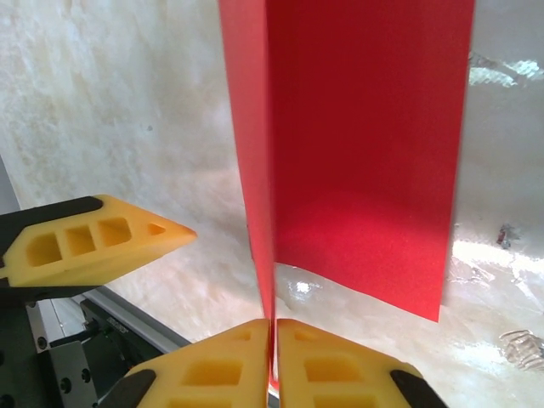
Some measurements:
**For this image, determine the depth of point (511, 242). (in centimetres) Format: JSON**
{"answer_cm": 10}

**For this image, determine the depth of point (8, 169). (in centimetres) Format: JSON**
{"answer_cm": 48}

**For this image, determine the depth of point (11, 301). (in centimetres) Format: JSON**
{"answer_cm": 11}

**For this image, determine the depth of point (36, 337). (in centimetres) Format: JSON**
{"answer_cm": 14}

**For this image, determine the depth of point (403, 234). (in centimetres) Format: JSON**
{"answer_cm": 12}

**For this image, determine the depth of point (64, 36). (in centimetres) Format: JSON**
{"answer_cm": 24}

